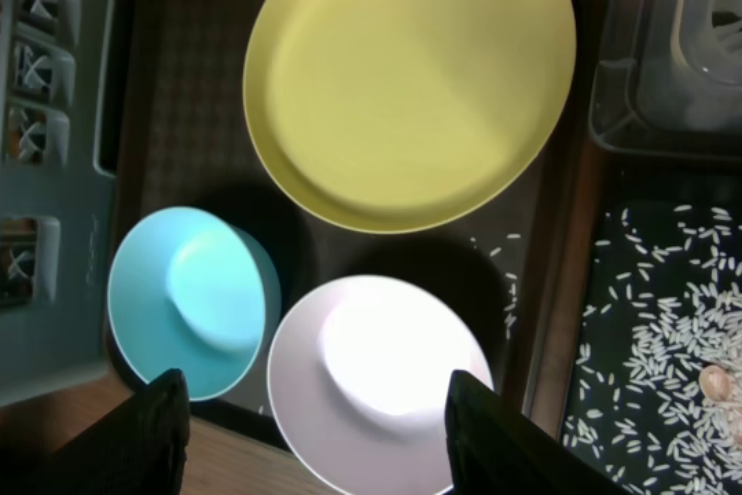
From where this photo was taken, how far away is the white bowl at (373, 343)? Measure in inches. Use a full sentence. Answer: Along the camera's viewing axis, the white bowl at (373, 343) is 10.7 inches out.
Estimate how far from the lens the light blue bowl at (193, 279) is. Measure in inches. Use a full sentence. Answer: The light blue bowl at (193, 279) is at a depth of 12.9 inches.
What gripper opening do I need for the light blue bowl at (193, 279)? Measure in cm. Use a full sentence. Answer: The physical width of the light blue bowl at (193, 279) comes out to 11.4 centimetres.
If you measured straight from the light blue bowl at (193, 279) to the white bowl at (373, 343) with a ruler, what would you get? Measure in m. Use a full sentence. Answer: Taking depth into account, the light blue bowl at (193, 279) and the white bowl at (373, 343) are 0.140 metres apart.
